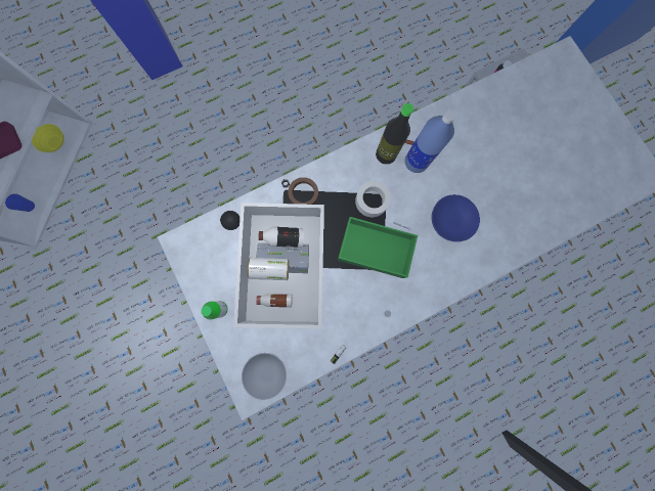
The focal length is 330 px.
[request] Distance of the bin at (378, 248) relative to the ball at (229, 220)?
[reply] 506mm
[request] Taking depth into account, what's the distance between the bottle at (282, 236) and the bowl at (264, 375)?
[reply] 455mm
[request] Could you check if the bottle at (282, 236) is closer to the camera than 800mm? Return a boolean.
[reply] False
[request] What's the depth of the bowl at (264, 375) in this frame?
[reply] 1082mm
